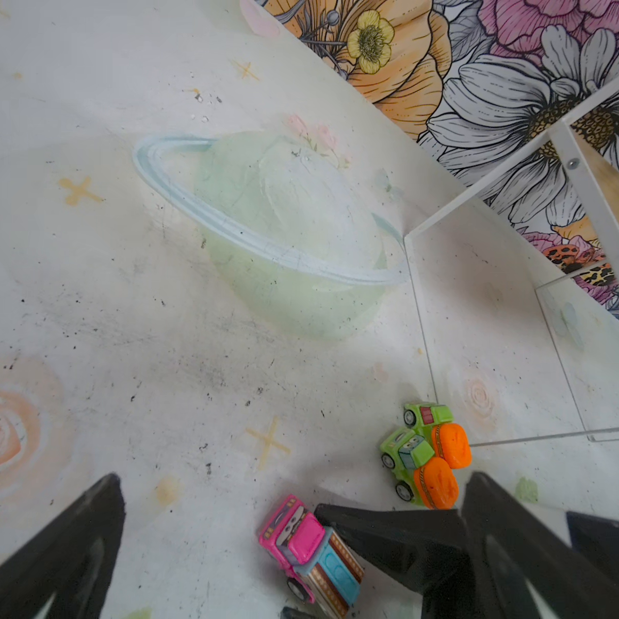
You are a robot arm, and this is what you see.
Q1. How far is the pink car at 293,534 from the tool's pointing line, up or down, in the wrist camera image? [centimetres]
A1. down 9.7

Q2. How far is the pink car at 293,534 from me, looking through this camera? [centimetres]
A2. 18.1

